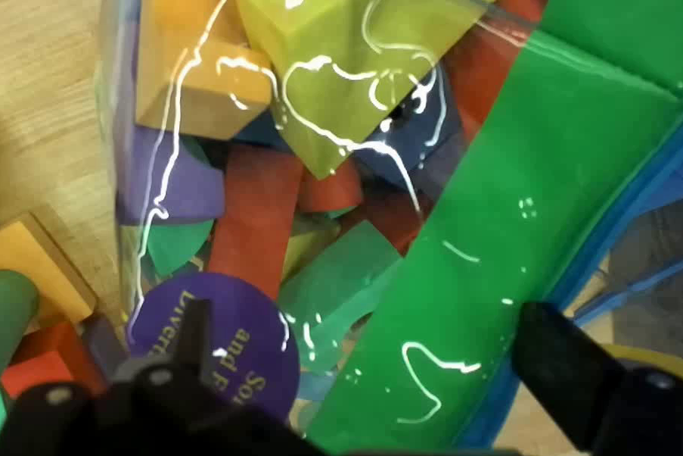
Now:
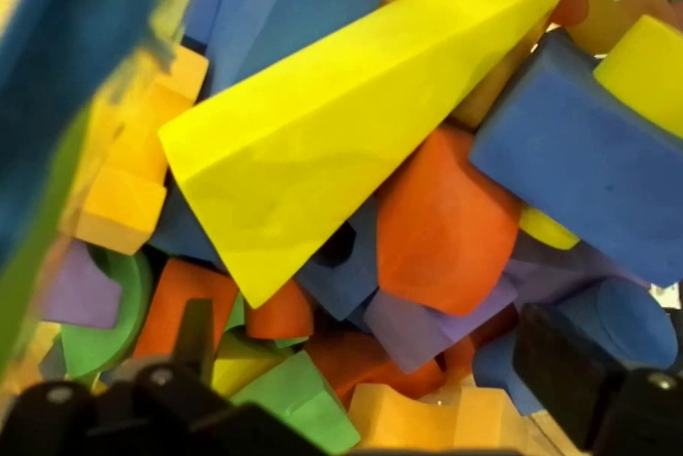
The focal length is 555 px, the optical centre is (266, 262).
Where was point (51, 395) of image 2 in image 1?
on the gripper
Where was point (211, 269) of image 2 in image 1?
[272, 151]
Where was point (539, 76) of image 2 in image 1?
out of view
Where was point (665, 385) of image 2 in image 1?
on the gripper
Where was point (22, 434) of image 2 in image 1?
on the gripper
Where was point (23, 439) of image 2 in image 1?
on the gripper
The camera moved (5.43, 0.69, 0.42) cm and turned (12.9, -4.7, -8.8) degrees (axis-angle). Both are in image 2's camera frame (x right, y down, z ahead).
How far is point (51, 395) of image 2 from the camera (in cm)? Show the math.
In image 1: it moves with the camera, so can't triangulate
Depth by eye ~ 10.3 cm
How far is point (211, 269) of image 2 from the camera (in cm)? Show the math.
In image 1: (272, 151)
Lens distortion: small
Without the rotation = (272, 151) rotated by (-12.9, 4.7, 8.8) degrees = (324, 282)
Disparity in x = 324 - 211 = 113 px
Pixels from centre = 324 - 266 = 58 px
Depth = (focal length * move right - pixels from centre * move ahead) / disparity = (555 * 5.43 - 58 * 0.42) / 113 = (3013.65 - 24.36) / 113 = 2989.29 / 113 = 26.5 cm
